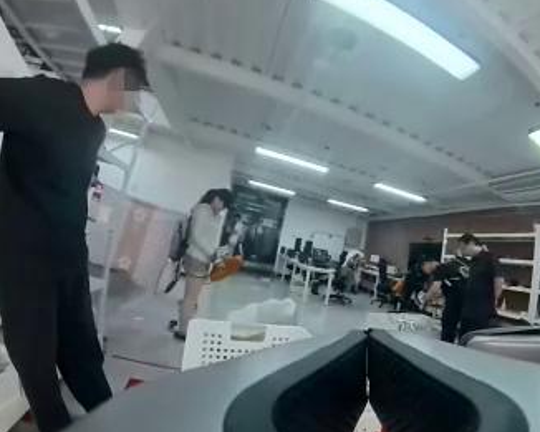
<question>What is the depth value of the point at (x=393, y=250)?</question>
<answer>I'd estimate 4.68 meters.</answer>
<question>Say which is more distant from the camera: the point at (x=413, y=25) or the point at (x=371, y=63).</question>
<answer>That would be the point at (x=371, y=63).</answer>
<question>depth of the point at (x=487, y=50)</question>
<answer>1.23 meters, roughly.</answer>
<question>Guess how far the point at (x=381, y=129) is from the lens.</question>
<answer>The point at (x=381, y=129) sits about 2.95 meters away.</answer>
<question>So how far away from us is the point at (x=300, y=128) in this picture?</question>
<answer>3.83 meters.</answer>
